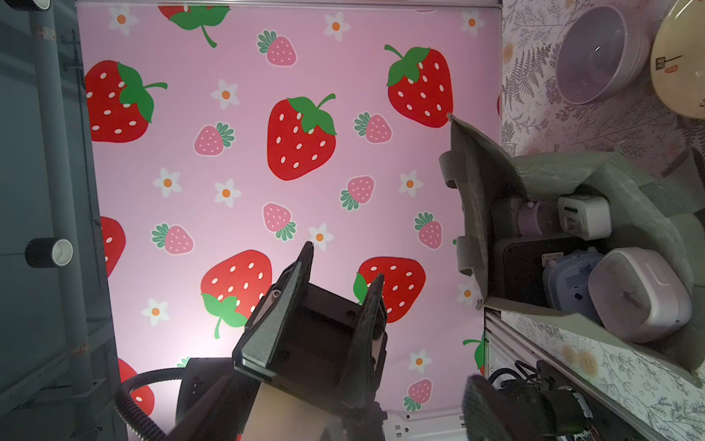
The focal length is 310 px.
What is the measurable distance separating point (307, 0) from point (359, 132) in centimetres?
29.9

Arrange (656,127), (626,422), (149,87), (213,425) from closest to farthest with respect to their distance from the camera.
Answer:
(213,425)
(656,127)
(626,422)
(149,87)

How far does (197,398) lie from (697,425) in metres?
0.55

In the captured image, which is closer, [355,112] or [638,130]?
[638,130]

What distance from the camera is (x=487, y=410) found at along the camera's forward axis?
81 mm

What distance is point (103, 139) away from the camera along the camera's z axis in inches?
27.73

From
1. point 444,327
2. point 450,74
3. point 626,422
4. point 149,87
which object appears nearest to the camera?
point 626,422

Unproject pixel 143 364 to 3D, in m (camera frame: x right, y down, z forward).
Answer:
(-0.507, 0.327, 0.763)

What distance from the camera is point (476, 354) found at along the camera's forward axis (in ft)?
2.83

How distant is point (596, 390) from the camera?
50.8 cm

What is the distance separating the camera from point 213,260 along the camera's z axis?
758mm

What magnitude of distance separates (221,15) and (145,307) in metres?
0.66

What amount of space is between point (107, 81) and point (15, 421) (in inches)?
105.82

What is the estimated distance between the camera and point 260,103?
738mm

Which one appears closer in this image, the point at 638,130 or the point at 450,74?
the point at 638,130

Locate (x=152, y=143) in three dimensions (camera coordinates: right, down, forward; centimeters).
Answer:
(-45.9, -16.3, 71.7)

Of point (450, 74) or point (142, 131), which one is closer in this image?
point (142, 131)

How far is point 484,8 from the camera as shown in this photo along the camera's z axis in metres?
0.78

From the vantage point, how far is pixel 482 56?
78.8cm

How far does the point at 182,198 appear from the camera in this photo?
2.415ft

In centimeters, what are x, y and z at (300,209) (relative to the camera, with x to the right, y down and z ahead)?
(-12.9, -2.7, 77.2)

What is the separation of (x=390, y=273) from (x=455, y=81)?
48.1cm

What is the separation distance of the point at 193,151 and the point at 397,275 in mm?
568
